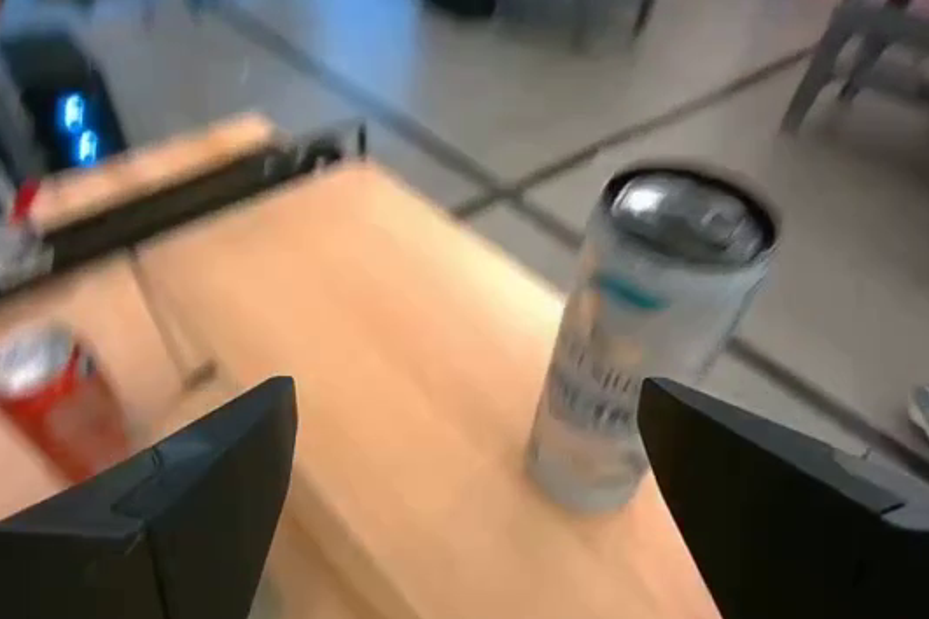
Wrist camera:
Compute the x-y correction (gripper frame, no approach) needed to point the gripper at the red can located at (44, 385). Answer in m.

Shift 0.25 m to the left and 0.11 m down.

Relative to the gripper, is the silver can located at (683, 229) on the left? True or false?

false

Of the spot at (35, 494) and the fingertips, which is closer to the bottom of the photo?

The spot at (35, 494) is nearer the bottom of the photo than the fingertips.

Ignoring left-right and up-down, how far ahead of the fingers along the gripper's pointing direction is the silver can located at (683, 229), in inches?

Roughly 3 in ahead of the tips.

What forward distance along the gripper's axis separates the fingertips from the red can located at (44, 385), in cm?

That'd be 21 cm.

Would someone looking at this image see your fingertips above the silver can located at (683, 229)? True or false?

False.

